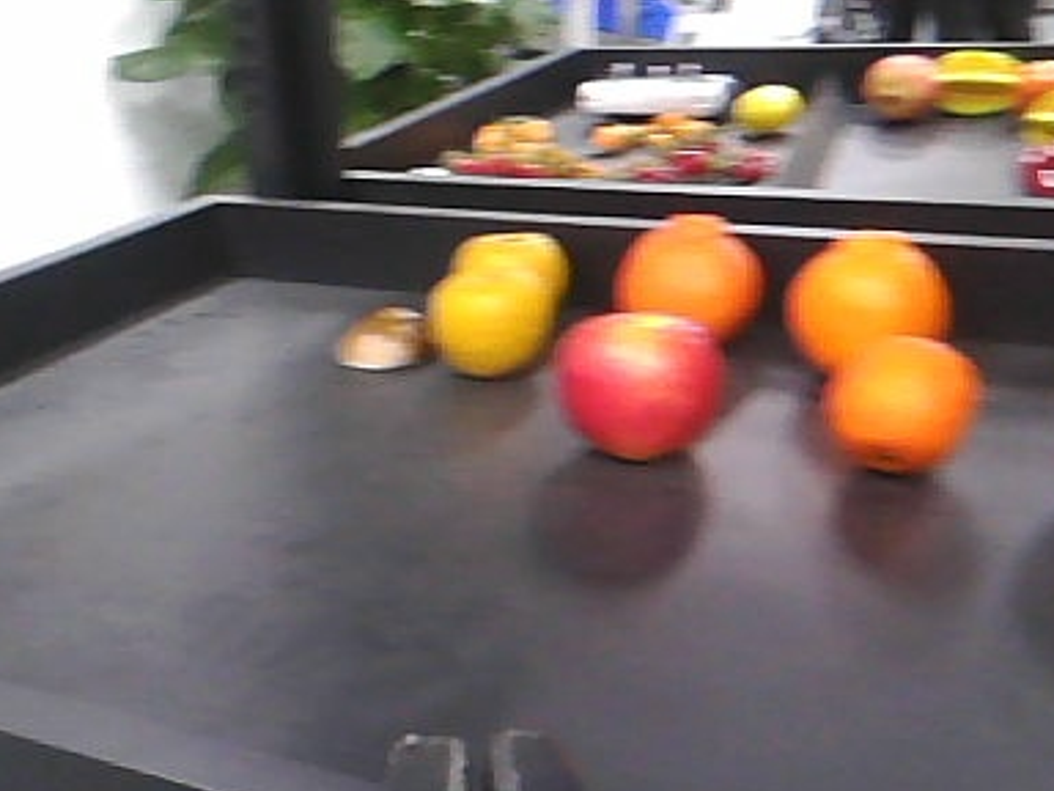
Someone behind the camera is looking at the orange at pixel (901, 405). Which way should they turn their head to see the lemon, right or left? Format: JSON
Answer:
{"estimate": "left"}
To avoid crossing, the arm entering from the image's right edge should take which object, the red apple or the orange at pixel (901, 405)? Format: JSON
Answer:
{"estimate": "the orange"}
